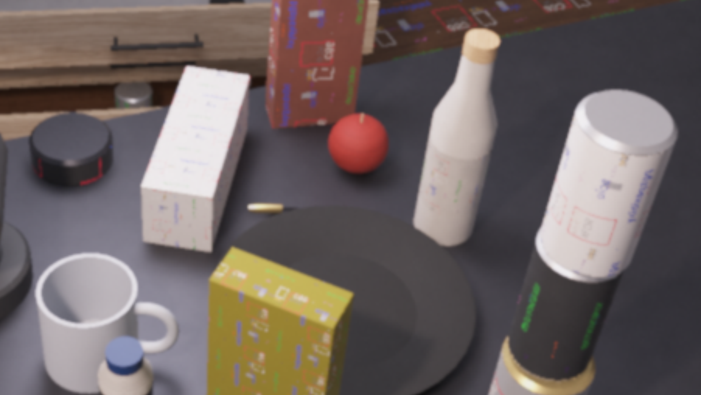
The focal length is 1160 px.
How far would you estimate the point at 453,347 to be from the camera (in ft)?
3.444

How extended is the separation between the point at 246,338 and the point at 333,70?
0.437 m

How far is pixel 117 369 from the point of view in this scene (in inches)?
35.70

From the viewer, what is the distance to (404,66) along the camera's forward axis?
1385 mm

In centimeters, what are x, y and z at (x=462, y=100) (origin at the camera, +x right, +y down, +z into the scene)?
(10.2, -8.9, 106.2)

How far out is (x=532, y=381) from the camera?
2.985ft

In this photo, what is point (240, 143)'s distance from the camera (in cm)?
122.8

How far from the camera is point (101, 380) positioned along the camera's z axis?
92.2cm

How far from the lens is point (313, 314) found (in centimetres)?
84.2

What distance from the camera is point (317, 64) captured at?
122.9 cm

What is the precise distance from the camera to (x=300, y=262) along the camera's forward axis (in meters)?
1.126

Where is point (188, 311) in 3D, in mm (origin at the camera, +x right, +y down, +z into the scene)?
(-150, 106, 1070)

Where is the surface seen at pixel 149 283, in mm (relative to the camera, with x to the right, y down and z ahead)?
(-190, 82, 1091)
